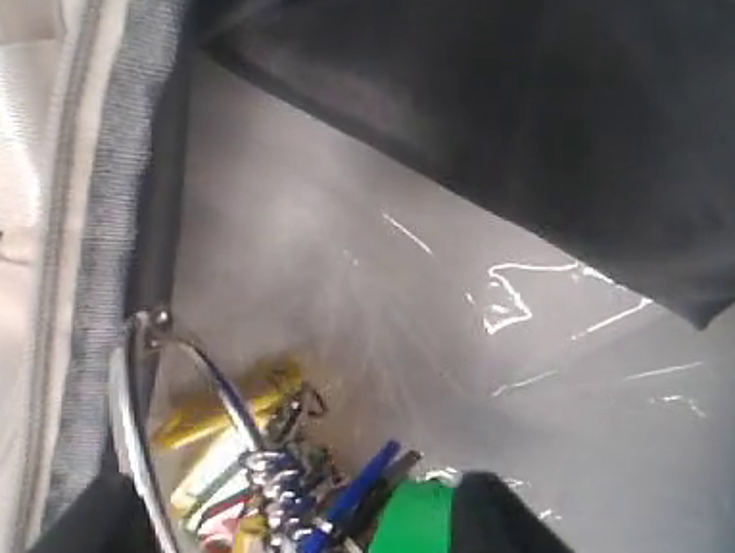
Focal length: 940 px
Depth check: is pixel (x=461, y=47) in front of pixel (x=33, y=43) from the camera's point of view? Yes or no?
no

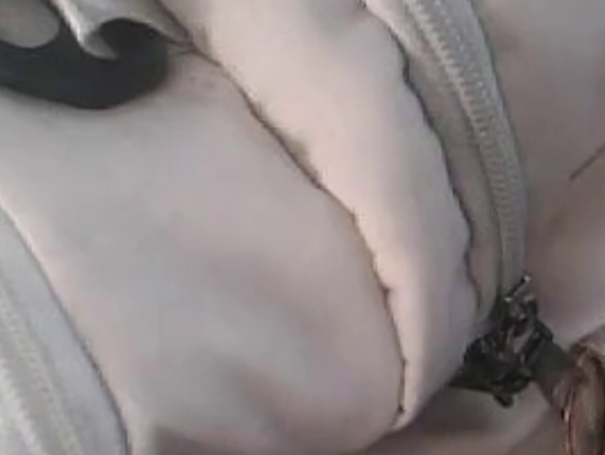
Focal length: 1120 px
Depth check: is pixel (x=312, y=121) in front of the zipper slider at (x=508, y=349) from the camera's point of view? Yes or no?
yes

